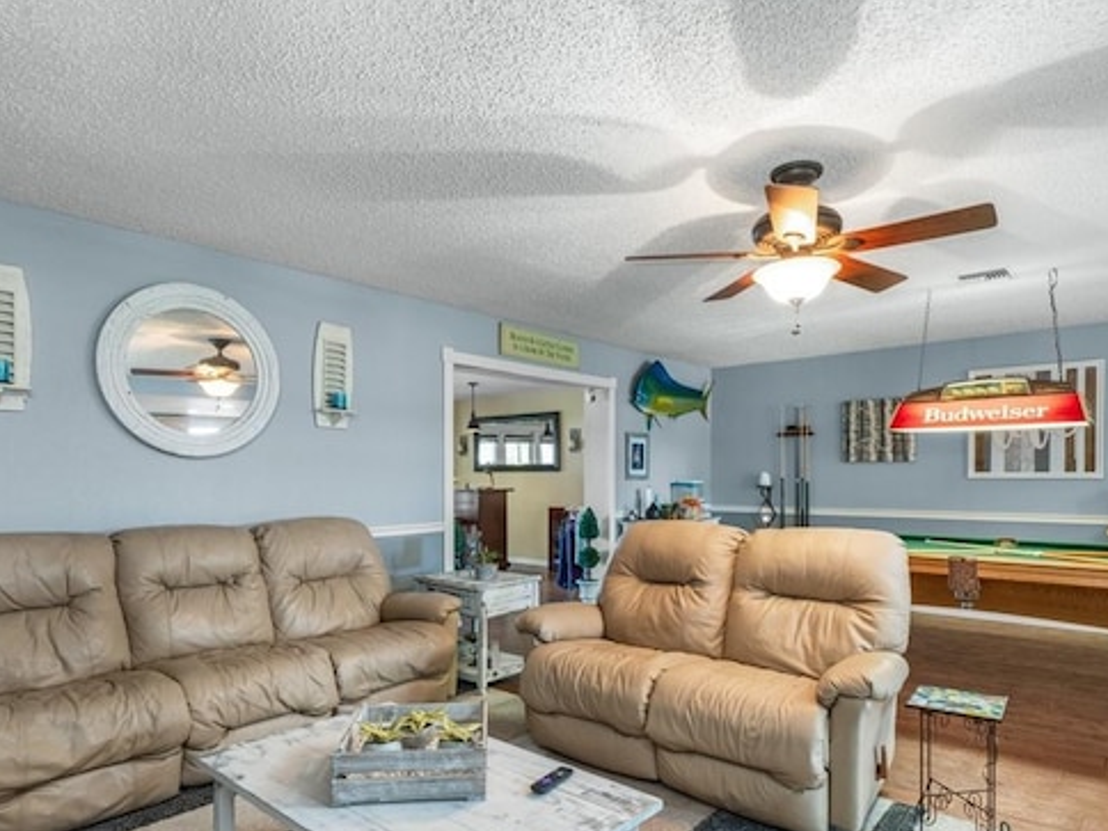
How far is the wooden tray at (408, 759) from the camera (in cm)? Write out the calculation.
Edge pixels: (330, 757), (487, 751)
Physical size ≈ 39.3 cm
Apparent size = √((487 − 330)² + (757 − 751)²) = 157 px
Focal length ≈ 690 px
Depth = focal length × physical size ÷ apparent size = 690 × 39.3 ÷ 157 = 172.7 cm
